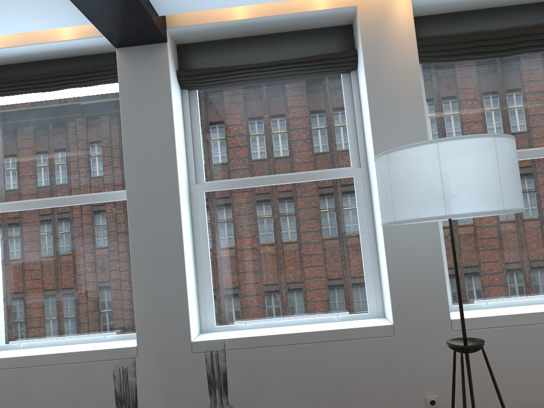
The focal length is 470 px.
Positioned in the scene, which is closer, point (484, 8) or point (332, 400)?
point (332, 400)

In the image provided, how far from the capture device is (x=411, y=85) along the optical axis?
3413 millimetres

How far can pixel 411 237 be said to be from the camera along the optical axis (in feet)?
10.9

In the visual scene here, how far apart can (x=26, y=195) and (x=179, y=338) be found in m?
1.80

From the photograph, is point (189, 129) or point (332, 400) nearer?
point (332, 400)

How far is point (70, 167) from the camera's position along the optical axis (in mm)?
3899

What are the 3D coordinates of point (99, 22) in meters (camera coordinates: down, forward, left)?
(-1.21, 3.15, 1.15)

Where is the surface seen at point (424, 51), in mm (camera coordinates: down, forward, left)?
(-1185, 3666, -1185)

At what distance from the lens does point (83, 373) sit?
3392 millimetres

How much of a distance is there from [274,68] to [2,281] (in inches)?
110

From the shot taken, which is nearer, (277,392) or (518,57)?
(277,392)

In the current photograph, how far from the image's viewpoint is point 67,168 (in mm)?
3899

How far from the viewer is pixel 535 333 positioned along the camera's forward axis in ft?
10.6

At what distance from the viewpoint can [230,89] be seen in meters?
3.87

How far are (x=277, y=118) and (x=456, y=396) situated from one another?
243 centimetres

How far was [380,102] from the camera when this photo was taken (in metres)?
3.42

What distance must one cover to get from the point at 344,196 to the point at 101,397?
7.62ft

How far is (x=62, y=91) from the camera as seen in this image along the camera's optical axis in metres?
3.95

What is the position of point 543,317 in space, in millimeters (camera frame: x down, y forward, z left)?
(784, 3240, -1869)

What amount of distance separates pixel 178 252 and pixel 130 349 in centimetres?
77

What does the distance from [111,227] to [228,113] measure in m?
1.32
